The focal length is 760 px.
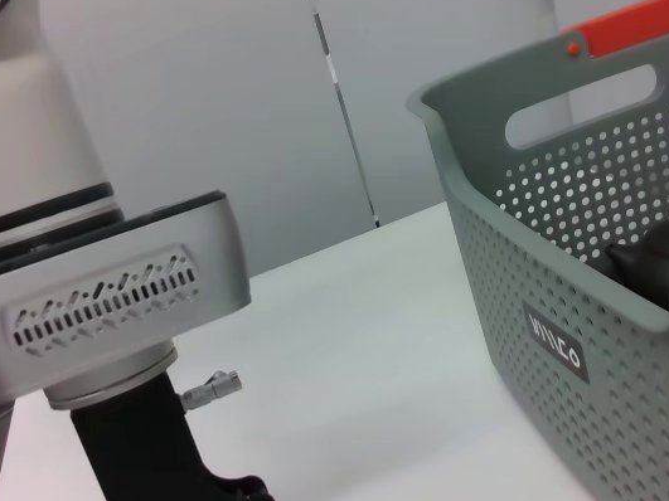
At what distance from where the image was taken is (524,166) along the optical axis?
509 millimetres

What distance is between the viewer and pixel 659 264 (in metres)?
0.485

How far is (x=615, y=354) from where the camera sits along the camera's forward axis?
294mm

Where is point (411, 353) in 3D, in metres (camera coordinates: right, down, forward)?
(0.057, 0.077, 0.567)

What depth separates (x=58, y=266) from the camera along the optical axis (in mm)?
297

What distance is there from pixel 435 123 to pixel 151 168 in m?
0.517

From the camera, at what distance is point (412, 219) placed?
0.783 meters

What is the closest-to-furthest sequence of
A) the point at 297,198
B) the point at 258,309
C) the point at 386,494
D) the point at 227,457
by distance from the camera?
the point at 386,494
the point at 227,457
the point at 258,309
the point at 297,198

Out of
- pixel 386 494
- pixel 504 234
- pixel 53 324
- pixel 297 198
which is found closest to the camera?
pixel 53 324

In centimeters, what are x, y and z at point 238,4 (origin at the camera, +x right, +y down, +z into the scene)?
(-9.8, -25.4, 79.4)

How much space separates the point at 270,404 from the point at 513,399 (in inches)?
7.12

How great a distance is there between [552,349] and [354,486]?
167mm

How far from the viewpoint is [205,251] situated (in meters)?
0.314

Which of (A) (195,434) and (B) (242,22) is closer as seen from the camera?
(A) (195,434)

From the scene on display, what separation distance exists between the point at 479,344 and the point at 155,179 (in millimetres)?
461

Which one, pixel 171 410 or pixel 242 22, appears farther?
pixel 242 22

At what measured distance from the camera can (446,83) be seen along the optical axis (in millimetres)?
471

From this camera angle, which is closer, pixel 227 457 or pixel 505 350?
pixel 505 350

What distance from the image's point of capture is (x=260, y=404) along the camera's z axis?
56.9cm

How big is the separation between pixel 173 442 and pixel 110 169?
1.876 feet

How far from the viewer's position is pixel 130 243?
0.303 meters

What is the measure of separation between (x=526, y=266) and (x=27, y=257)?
0.698ft

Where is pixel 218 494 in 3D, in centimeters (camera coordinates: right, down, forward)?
(-5.2, 11.0, 34.8)
